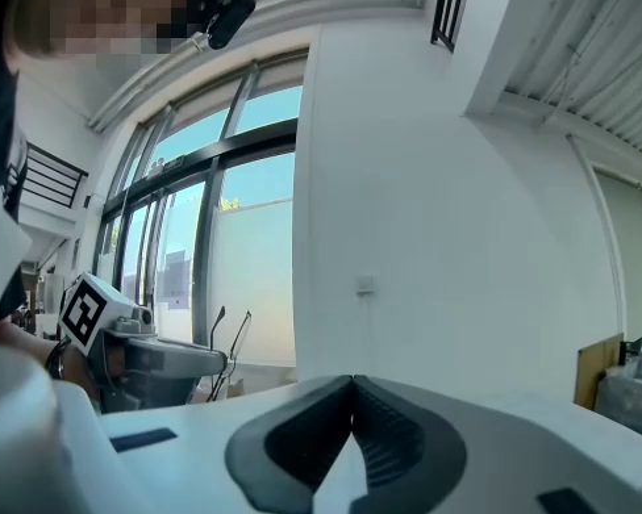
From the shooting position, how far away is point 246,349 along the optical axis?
4.456 ft

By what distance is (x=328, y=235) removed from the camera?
41.05 inches

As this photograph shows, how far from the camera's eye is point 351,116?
1.209 m

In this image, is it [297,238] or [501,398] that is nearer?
[501,398]

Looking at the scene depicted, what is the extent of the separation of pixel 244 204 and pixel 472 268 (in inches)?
67.82

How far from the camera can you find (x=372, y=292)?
92.2 cm

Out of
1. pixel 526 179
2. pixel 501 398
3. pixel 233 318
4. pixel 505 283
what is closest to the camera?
pixel 501 398

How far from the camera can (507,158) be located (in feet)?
2.919

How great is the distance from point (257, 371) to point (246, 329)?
329 mm

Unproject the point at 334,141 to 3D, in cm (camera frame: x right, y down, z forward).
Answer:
(6.7, -73.1, 118.3)

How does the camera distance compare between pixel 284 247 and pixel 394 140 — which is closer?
pixel 394 140

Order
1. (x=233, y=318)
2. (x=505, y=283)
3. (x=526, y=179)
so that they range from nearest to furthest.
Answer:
(x=505, y=283) → (x=526, y=179) → (x=233, y=318)

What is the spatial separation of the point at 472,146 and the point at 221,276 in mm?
2009

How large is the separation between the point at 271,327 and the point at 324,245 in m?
0.724

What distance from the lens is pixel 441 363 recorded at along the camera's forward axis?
755mm

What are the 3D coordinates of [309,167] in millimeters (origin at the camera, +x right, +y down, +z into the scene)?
(-77, -535, 1166)

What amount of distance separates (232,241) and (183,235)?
1.956 feet

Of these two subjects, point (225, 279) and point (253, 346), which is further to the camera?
point (225, 279)

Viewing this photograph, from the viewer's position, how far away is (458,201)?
91.3cm

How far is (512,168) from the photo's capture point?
2.843 feet

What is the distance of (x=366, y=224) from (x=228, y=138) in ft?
5.602

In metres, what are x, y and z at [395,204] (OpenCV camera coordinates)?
(0.385, -0.287, 0.995)

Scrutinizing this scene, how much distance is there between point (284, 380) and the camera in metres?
1.270
